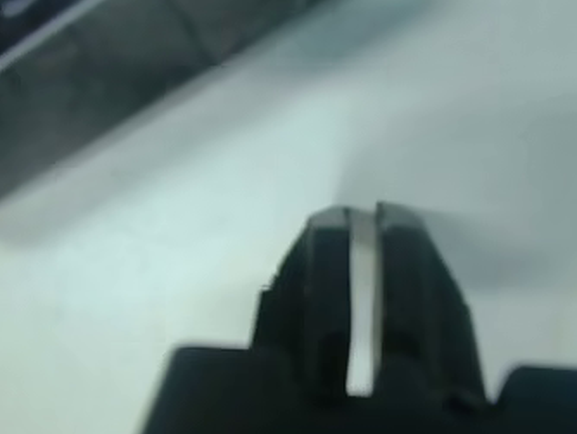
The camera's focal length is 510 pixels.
Q1. Need to know if the surface at (348, 0) is further from the camera than the surface at (23, 341). Yes or no?
A1. No

Q2. I'm wondering how far the surface at (565, 229) is from the surface at (23, 341).
A2. Between the surface at (23, 341) and the surface at (565, 229), the distance is 133 mm.

Q3. Please report the distance between the lens and the surface at (565, 229).
A3. From the viewpoint of this photo, the surface at (565, 229) is 108 mm away.

Q4. Need depth of the surface at (12, 137) from the camera.
A4. Seen from the camera, the surface at (12, 137) lies at a depth of 104 mm.

